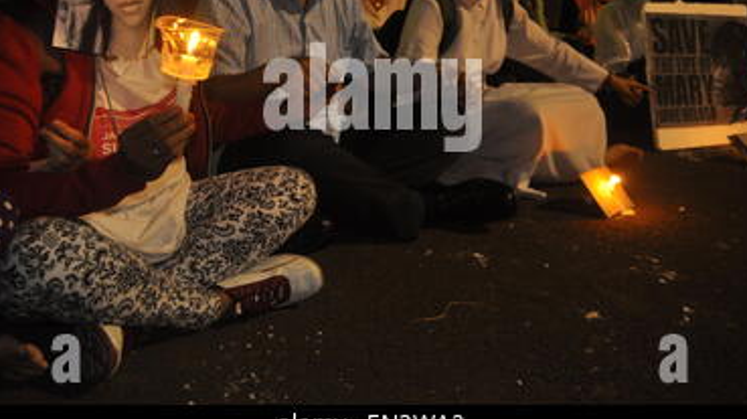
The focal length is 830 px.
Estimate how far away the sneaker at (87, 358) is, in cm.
274.4
